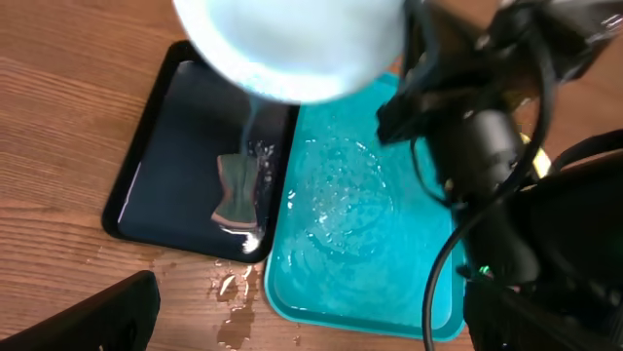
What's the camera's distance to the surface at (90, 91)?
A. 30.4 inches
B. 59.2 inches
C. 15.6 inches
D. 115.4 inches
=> C.
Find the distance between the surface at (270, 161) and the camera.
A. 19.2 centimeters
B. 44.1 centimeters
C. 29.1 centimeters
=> B.
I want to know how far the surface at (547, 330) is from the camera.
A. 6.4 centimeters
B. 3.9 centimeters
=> A.
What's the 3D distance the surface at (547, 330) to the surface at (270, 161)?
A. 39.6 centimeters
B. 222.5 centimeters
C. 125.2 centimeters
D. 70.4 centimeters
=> A.
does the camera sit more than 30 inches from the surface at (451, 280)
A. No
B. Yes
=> A.
